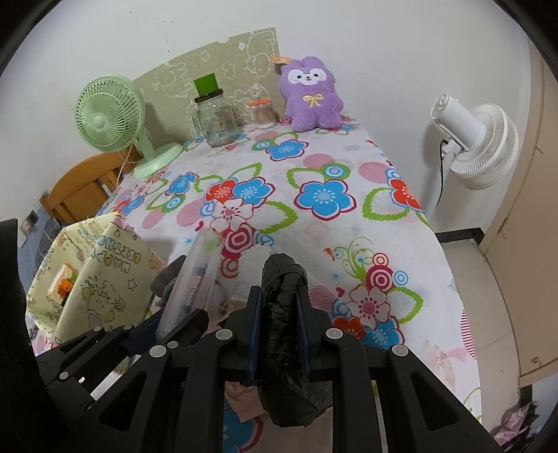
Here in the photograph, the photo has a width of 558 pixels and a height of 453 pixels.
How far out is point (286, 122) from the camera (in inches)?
20.29

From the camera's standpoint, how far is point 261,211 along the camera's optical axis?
28.3cm

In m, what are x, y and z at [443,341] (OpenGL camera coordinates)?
(0.143, -0.088, -0.128)

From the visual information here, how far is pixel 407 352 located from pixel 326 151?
0.365 m

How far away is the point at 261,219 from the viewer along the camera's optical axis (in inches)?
10.71

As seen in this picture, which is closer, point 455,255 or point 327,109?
point 327,109

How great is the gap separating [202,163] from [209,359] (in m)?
0.451

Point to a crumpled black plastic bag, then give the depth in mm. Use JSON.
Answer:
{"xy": [284, 313], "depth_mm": 107}

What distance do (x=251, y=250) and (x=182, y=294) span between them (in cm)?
9.2

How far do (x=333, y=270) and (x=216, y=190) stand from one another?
0.237m

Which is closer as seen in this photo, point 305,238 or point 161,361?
point 161,361

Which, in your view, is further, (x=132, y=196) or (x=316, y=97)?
(x=132, y=196)

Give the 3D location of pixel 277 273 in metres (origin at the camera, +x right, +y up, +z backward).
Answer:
(0.000, -0.020, -0.125)

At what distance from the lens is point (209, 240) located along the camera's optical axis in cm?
17.6

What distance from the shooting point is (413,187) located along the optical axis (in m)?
0.700

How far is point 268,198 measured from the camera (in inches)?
11.74

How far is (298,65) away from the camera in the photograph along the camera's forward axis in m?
0.407

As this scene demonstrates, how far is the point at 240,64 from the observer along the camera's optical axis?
1.427ft
